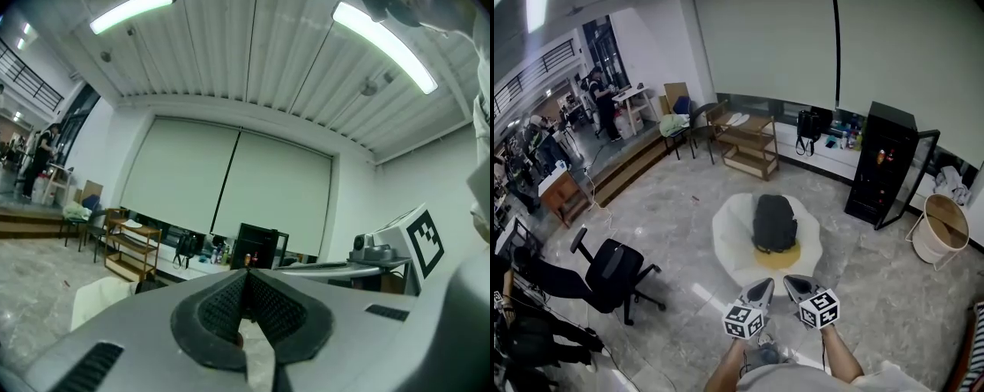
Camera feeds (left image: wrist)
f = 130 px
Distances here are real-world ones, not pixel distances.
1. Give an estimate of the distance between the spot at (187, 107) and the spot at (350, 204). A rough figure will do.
A string stretched from the spot at (187, 107) to the spot at (350, 204) would measure 3.1 m.
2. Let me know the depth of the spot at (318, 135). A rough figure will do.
Along the camera's viewing axis, the spot at (318, 135) is 1.9 m out.
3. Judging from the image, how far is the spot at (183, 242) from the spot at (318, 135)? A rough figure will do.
Taking depth into account, the spot at (183, 242) and the spot at (318, 135) are 2.6 m apart.
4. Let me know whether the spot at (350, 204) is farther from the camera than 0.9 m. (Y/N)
Y.
